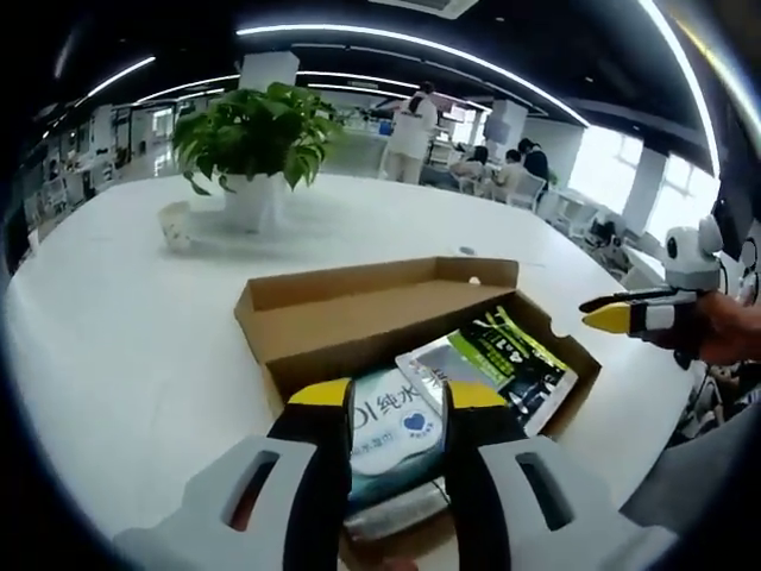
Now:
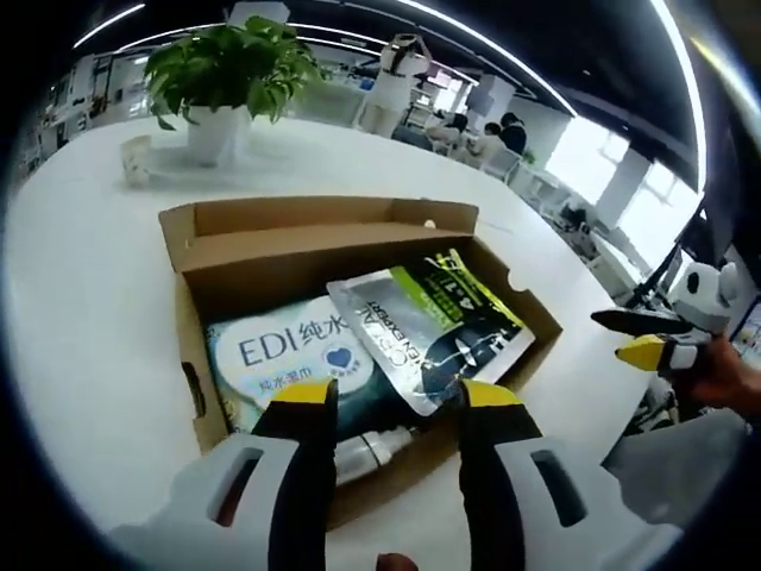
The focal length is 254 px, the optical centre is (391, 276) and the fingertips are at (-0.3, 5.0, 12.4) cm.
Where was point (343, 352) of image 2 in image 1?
[417, 417]
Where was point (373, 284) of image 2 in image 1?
[435, 352]
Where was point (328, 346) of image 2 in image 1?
[404, 414]
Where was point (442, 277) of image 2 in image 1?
[493, 336]
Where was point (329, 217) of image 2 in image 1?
[380, 283]
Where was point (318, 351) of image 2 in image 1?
[395, 419]
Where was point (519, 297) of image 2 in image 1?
[561, 343]
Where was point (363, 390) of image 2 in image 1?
[435, 447]
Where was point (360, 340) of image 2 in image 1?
[430, 405]
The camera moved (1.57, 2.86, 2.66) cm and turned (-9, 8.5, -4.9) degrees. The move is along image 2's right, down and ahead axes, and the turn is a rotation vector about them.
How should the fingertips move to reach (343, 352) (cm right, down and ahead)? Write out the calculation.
Match in image 1: (417, 417)
Lens distortion: too large to triangulate
Depth ≈ 15.2 cm
Right of the camera ≈ -3.1 cm
Down from the camera ≈ 4.8 cm
From the fingertips = (right, down, depth) - fingertips = (-3.1, 4.8, 15.2) - (-0.3, 5.0, 12.4) = (-2.8, -0.2, 2.8) cm
Between the fingers? no
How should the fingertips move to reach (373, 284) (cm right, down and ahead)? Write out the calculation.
Match in image 1: (435, 352)
Lens distortion: too large to triangulate
Depth ≈ 20.4 cm
Right of the camera = (x - centre x) × depth / focal length = (373 - 391) × 20.4 / 254 = -1.4 cm
Down from the camera = (y - centre y) × depth / focal length = (284 - 276) × 20.4 / 254 = 0.6 cm
From the fingertips = (right, down, depth) - fingertips = (-1.4, 0.6, 20.4) - (-0.3, 5.0, 12.4) = (-1.1, -4.4, 8.0) cm
Between the fingers? no
